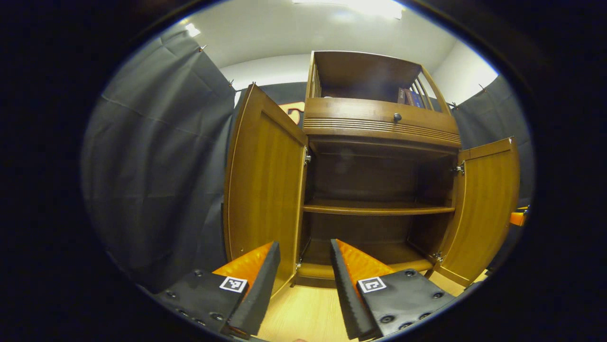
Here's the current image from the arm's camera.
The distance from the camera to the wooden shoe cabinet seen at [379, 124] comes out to 38 centimeters.
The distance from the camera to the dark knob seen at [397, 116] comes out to 35 centimeters.
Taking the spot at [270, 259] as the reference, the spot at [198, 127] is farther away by 58 centimeters.
